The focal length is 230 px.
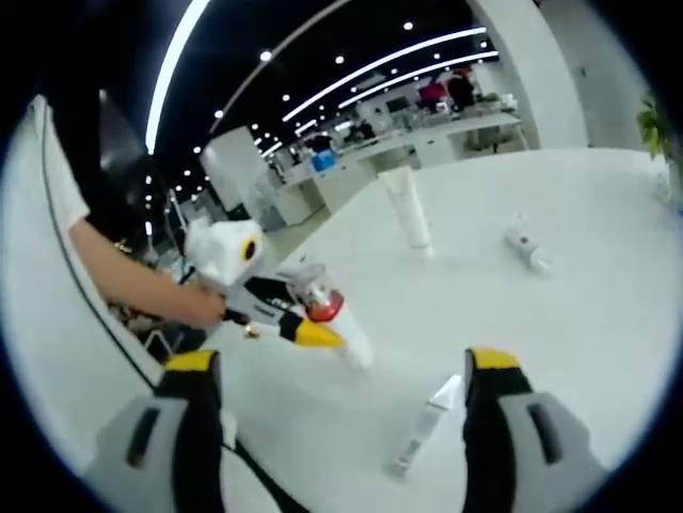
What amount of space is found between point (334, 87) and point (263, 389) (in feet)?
18.602

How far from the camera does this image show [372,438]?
0.185m

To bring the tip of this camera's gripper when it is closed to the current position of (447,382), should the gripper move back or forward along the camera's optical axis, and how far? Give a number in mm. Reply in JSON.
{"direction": "forward", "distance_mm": 58}

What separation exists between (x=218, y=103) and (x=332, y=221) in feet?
12.403

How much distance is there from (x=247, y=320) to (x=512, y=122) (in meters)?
2.463

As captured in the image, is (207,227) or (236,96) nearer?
(207,227)

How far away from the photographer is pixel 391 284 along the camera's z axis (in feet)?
1.327

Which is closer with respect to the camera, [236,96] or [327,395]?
[327,395]

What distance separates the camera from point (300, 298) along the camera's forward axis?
232 mm

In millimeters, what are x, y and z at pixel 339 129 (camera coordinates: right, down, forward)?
(-65, -3129, 5042)

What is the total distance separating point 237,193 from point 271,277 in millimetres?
4724

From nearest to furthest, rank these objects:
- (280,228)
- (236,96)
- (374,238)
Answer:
(374,238), (236,96), (280,228)

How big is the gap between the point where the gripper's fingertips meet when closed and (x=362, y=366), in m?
0.168

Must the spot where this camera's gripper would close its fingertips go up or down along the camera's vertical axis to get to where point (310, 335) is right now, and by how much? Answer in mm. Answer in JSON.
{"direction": "down", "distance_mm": 26}

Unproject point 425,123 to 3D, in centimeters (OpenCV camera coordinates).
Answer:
(126.2, -198.5, 282.4)

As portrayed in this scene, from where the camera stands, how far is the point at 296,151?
16.454 ft

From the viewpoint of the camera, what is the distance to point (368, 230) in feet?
2.142

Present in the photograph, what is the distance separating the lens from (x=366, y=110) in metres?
4.832

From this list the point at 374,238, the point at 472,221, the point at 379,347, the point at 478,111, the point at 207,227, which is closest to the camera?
the point at 207,227

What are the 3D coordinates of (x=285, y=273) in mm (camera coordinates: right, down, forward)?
(-72, 24, 277)

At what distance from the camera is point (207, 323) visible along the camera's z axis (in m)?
0.237

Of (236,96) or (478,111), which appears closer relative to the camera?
(478,111)

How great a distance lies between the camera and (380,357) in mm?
283

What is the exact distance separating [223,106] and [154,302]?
4.243 meters

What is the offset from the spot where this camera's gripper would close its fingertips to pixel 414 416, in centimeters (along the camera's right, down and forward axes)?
(6.8, 12.4, 6.2)

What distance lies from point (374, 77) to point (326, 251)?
5.936m

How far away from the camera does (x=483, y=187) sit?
1.792 feet
